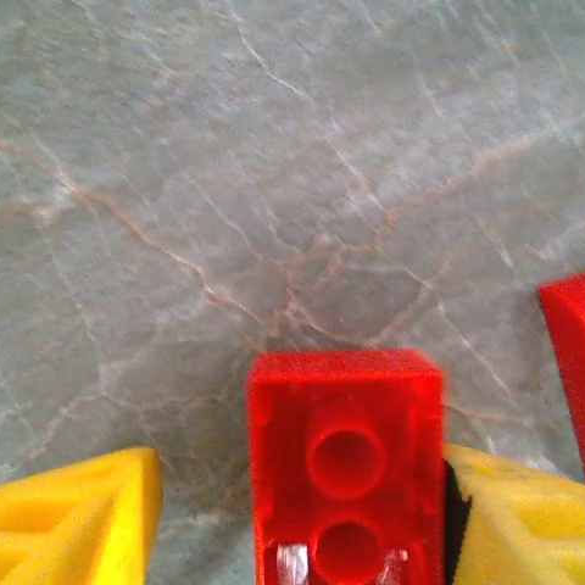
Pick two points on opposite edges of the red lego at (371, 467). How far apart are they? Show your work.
Real size ≈ 3.2 cm
Endpoints: (251, 471), (442, 466)
Apparent size = √((442 − 251)² + (471 − 466)²) = 191 px
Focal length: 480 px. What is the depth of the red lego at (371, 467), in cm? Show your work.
Distance from the camera = focal length × real size ÷ apparent size = 480 × 3.2 ÷ 191 = 8.0 cm
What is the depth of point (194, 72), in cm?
9.6
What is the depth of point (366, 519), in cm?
7.9
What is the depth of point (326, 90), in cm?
9.5
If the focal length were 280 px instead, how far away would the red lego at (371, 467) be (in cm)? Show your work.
Distance from the camera = focal length × real size ÷ apparent size = 280 × 3.2 ÷ 191 = 4.7 cm
